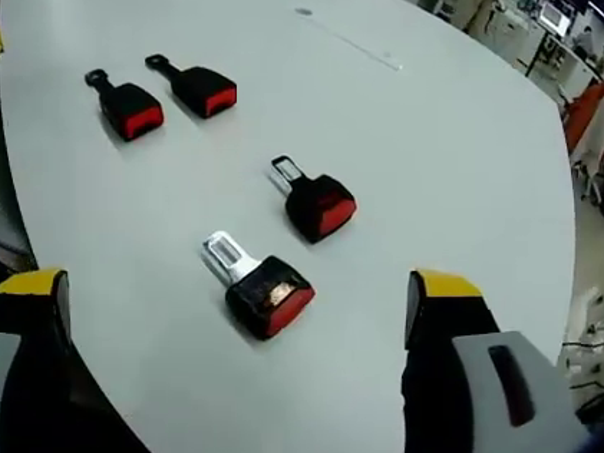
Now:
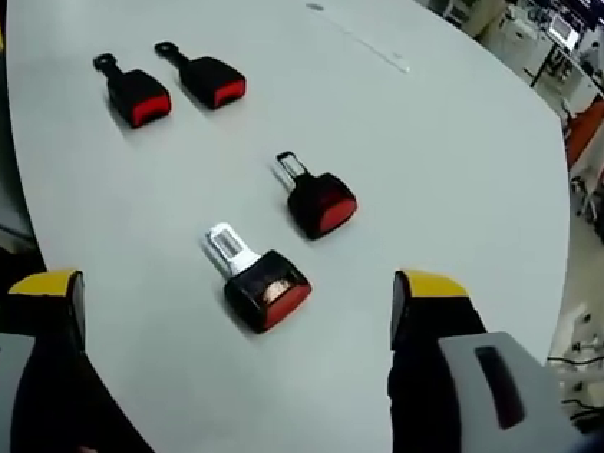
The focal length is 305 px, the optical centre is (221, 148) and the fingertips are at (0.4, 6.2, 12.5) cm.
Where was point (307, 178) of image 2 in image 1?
[304, 181]
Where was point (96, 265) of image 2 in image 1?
[93, 276]
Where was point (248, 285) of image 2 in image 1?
[249, 293]
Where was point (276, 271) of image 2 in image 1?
[276, 277]
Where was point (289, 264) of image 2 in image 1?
[289, 269]
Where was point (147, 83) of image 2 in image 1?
[138, 96]
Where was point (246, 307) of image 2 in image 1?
[248, 314]
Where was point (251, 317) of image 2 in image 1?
[254, 324]
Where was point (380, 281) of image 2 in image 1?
[386, 281]
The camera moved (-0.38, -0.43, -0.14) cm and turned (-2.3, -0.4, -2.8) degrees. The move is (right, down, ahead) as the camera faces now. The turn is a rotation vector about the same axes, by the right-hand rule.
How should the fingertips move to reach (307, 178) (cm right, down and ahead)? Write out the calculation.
In image 1: (304, 181)
Lens distortion: small
Corrected for the turn = (304, 181) rotated by (2.3, 0.4, 2.8) degrees = (305, 173)
Disparity in y = 173 - 178 = -5 px, too small to triangulate
Estimated depth ~ 27.5 cm
Right of the camera ~ 8.0 cm
Down from the camera ~ 2.8 cm
Offset = (right, down, depth) - fingertips = (8.0, 2.8, 27.5) - (0.4, 6.2, 12.5) = (7.6, -3.4, 15.0) cm
Would closing now pinch that exact spot? no
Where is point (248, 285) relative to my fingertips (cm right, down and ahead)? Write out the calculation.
In image 1: (249, 293)
Lens distortion: too large to triangulate
Estimated depth ~ 19.6 cm
Right of the camera ~ 1.9 cm
Down from the camera ~ 9.6 cm
Offset = (right, down, depth) - fingertips = (1.9, 9.6, 19.6) - (0.4, 6.2, 12.5) = (1.5, 3.4, 7.1) cm
Would closing now pinch that exact spot? no
